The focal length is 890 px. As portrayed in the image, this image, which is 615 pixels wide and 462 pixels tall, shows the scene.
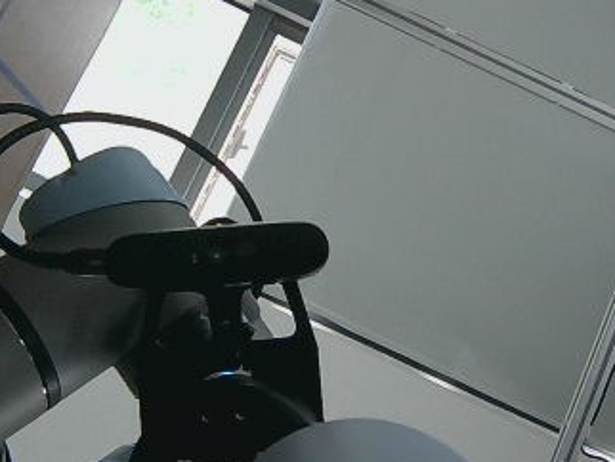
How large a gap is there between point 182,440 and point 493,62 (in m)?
1.366

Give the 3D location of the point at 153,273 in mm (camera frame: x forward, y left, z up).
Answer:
(406, 70, -19)

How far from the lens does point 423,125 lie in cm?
221.6

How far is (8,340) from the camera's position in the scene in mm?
447

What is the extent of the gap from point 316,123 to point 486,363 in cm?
73.4

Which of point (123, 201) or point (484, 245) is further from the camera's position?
point (484, 245)

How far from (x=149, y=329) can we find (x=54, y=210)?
4.42 inches

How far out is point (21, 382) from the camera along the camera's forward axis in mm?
449

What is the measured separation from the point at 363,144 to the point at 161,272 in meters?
1.843

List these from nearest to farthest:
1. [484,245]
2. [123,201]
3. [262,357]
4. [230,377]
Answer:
[230,377] → [262,357] → [123,201] → [484,245]

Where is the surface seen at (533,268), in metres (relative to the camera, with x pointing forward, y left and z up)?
(2.205, -0.565, -0.093)

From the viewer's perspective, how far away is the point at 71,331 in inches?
18.07

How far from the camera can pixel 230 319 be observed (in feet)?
1.367

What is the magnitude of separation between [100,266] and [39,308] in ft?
0.177

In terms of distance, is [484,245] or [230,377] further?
[484,245]

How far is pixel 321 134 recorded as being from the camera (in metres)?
2.234

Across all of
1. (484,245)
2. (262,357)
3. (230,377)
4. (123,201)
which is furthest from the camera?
(484,245)

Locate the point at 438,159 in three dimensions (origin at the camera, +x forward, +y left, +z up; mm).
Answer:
(2213, -329, 180)

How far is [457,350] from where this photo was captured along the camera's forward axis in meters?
2.202

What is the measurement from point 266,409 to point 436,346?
6.145 ft

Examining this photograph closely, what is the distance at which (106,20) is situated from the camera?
1.315 m

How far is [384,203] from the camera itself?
2.214 meters
